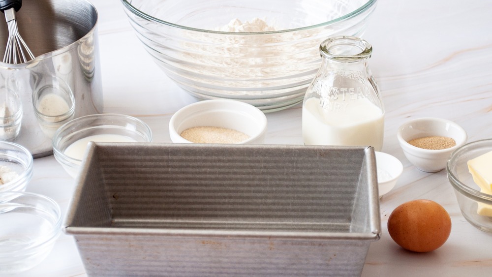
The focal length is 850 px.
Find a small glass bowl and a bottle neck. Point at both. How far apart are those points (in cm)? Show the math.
Small glass bowl: at (100, 133), depth ≈ 85.1 cm
Bottle neck: at (346, 49), depth ≈ 79.2 cm
Offset in the image plane ≈ 25.2 cm
Depth offset = 85.1 − 79.2 = 5.9 cm
Distance = √(offset in the image plane² + depth offset²) = √(25.2² + 5.9²) = 25.9 cm
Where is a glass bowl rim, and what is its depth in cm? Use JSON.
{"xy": [91, 117], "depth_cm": 84.4}
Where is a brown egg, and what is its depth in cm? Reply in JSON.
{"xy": [419, 225], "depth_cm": 70.2}
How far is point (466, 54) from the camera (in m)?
1.01
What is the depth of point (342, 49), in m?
0.79
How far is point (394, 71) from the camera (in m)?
0.98
